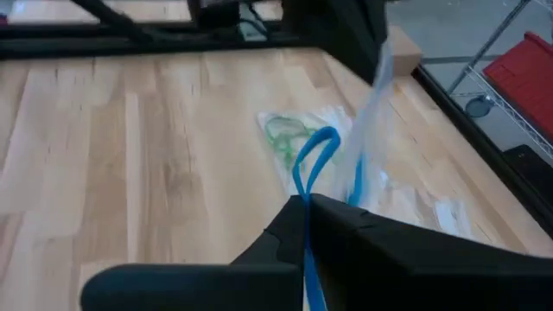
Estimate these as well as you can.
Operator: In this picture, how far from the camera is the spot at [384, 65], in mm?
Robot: 158
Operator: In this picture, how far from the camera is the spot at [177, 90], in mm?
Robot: 447
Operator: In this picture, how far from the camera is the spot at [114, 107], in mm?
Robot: 406
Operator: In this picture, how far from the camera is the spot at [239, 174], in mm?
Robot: 371
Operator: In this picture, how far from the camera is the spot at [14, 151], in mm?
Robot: 340
